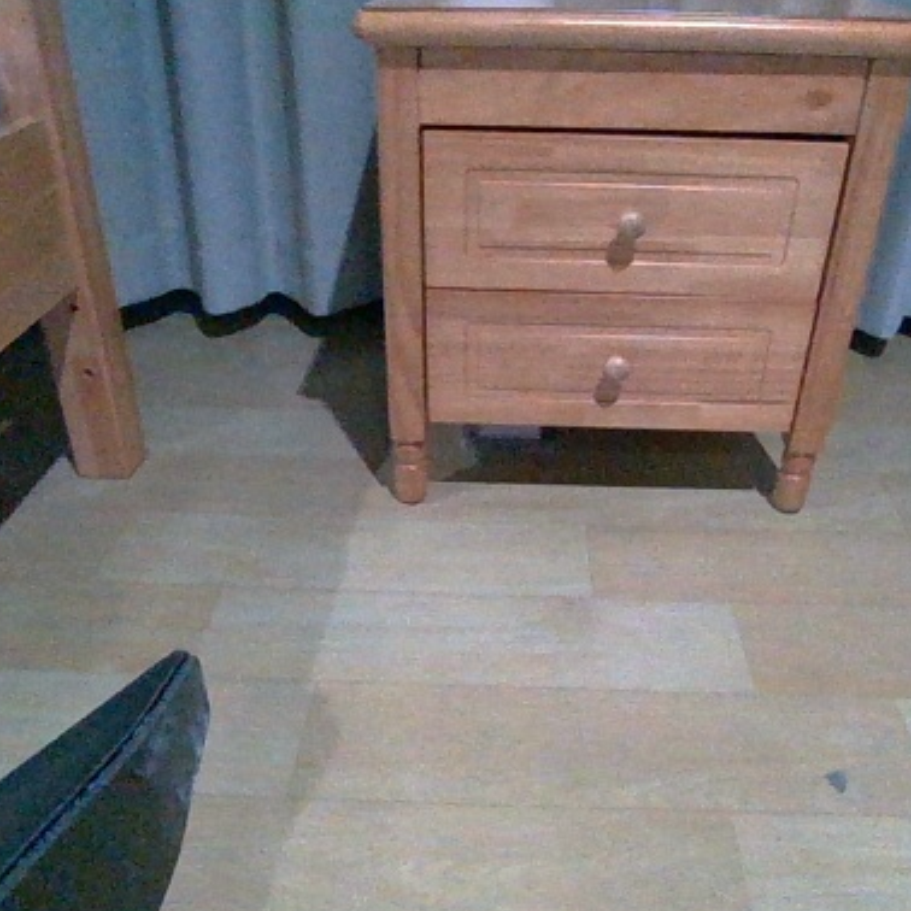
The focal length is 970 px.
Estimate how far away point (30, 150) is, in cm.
81.5
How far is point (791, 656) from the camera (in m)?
0.85
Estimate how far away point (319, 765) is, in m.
0.74
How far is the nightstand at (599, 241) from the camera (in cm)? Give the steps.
Real size ≈ 42.4 cm
Opposite edges: (384, 238), (871, 247)
Size in the image = √((871 - 384)² + (247 - 238)²) = 487 px
Distance = focal length × real size / size in the image = 970 × 42.4 / 487 = 84.5 cm
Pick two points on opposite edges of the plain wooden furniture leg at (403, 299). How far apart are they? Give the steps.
Real size ≈ 43.5 cm
Opposite edges: (396, 48), (409, 501)
Size in the image = √((409 - 396)² + (501 - 48)²) = 453 px
